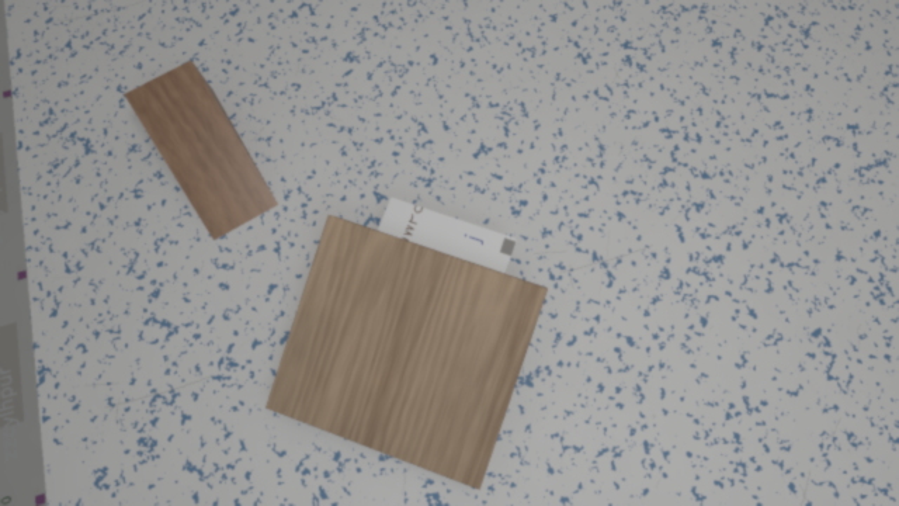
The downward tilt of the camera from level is 73 deg.
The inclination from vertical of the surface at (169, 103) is 71 deg.
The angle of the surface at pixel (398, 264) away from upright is 73 deg.
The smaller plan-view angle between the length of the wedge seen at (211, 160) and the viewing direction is 29 deg.
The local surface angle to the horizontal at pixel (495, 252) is 0 deg.
